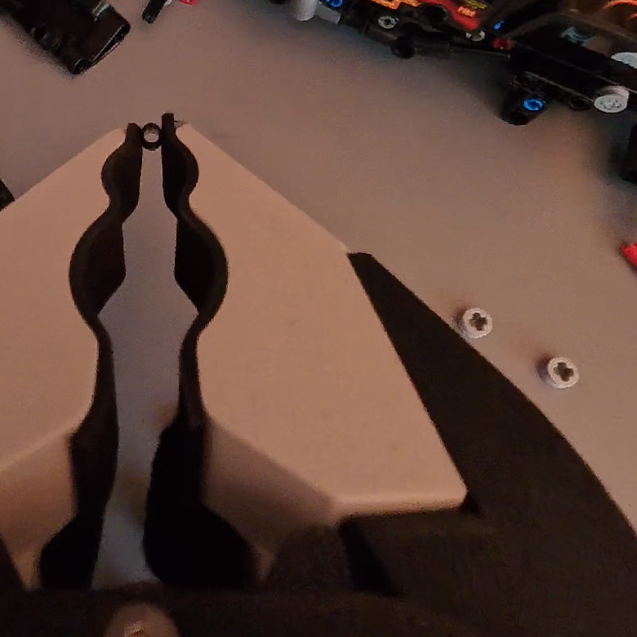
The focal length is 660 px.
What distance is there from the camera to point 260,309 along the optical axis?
8.8 centimetres

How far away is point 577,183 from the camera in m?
0.21

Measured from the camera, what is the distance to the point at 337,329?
87 mm

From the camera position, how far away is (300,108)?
0.20 m

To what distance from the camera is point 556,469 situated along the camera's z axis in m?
0.08

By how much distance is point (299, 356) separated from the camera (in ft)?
0.27

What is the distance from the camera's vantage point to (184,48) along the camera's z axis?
0.20m

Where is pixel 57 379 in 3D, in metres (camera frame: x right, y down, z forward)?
(-0.030, 0.007, 0.073)

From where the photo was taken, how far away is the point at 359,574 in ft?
0.22

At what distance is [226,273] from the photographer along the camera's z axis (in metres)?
0.09
